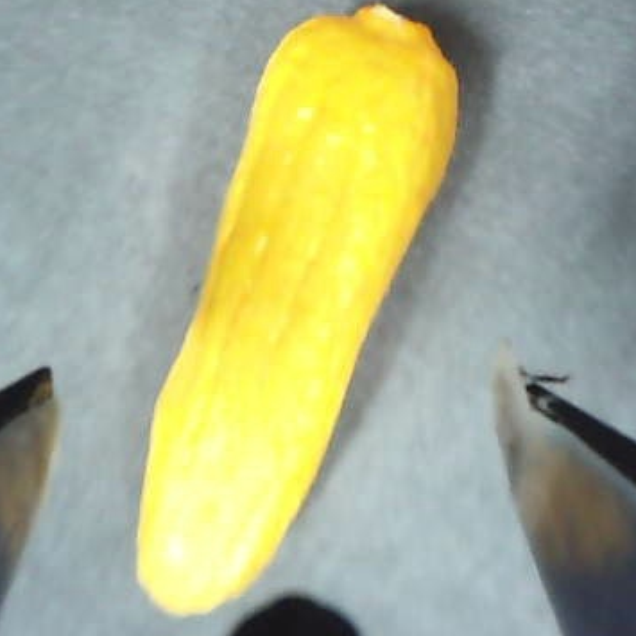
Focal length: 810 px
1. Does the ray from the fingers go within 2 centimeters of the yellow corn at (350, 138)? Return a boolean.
false
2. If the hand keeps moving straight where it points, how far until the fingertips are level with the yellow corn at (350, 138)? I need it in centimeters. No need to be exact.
approximately 4 centimeters
